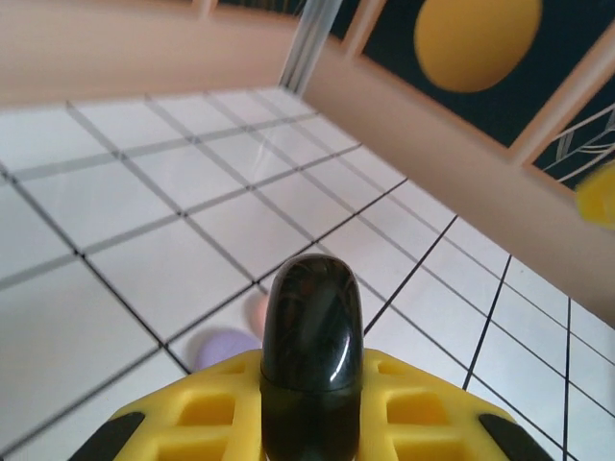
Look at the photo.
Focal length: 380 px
which of the spot at pixel <248, 130> and the black case at <312, 316> does the camera see from farther away
a. the black case at <312, 316>
b. the spot at pixel <248, 130>
b.
I'd like the distance from the camera to the spot at pixel <290, 445>.
a. 3.4 cm
b. 6.8 cm
c. 2.4 cm
d. 4.8 cm
b.
The spot at pixel <145, 38> and the spot at pixel <106, 193>: which of them is farther from the lens?
a. the spot at pixel <145, 38>
b. the spot at pixel <106, 193>
a.
In three-dimensional space, how far apart are the black case at <312, 316> and the spot at pixel <19, 443>?
a. 21.7 cm
b. 9.9 cm
c. 6.7 cm
d. 14.7 cm
a.
Distance, the spot at pixel <145, 38> to the spot at pixel <290, 445>?
a. 368.2 cm
b. 194.0 cm
c. 53.8 cm
d. 102.2 cm
c.
More than 30 cm between the camera and the spot at pixel <381, 19>?
a. No
b. Yes
b.
Give the depth of the spot at pixel <19, 443> relative to the camera.
a. 19.7 cm
b. 152.4 cm
c. 38.9 cm
d. 77.0 cm
a.
